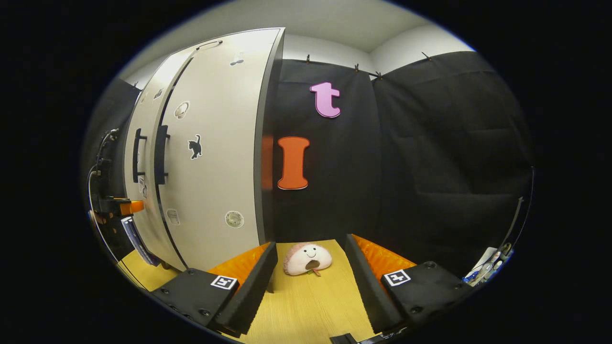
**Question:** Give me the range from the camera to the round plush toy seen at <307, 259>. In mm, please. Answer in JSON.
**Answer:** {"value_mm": 547}

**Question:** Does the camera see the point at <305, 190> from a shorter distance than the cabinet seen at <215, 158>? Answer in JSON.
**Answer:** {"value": false}

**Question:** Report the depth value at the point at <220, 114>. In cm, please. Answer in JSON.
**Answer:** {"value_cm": 29.2}

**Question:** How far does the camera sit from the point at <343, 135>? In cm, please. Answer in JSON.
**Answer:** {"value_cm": 90.3}

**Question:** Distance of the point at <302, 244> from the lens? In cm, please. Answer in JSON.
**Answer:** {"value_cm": 60.7}

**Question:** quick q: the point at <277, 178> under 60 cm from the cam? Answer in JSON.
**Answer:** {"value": false}

